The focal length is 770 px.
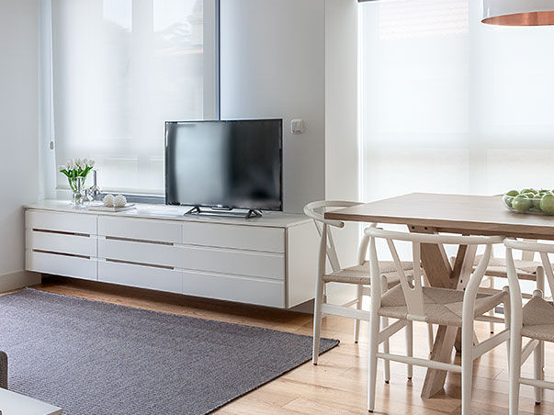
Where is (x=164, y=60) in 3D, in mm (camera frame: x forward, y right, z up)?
(5553, -810, 1067)

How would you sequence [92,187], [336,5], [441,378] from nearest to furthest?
[441,378] → [336,5] → [92,187]

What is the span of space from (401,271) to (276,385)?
0.94 meters

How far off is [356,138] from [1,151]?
266 centimetres

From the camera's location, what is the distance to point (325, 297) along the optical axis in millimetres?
5182

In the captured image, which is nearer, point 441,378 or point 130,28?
point 441,378

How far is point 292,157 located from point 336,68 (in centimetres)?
65

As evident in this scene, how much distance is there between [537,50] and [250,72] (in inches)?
73.2

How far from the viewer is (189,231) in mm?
5087

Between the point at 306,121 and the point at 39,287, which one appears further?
the point at 39,287

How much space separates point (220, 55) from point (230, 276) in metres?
1.56

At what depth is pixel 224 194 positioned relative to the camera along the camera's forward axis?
5.14 m

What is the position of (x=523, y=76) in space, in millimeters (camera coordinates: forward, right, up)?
(4577, 1475, 785)

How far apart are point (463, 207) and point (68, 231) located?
317 centimetres

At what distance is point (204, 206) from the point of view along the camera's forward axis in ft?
17.3

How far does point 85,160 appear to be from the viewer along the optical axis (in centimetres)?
604

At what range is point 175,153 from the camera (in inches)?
211

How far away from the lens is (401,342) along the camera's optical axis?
14.6 ft

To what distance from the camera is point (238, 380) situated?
3.76m

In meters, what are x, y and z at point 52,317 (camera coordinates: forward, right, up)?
(5.02, -1.44, -0.71)

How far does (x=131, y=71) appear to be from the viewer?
574 centimetres

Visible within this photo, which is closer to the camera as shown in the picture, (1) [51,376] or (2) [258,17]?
(1) [51,376]

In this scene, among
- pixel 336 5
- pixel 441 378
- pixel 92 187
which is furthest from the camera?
pixel 92 187
